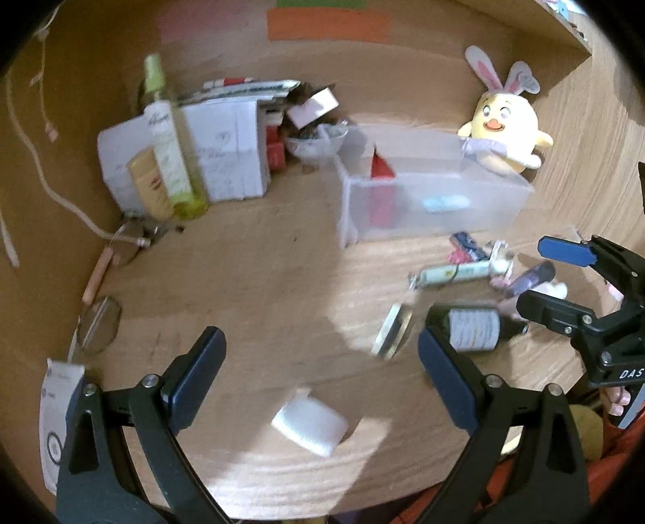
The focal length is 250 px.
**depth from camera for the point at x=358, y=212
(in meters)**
0.220 meters

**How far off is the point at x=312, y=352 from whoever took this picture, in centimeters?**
17.6 centimeters

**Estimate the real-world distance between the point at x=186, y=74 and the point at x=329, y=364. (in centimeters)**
45.8 centimeters

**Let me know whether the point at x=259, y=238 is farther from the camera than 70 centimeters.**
No

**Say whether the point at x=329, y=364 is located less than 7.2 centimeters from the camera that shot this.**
No

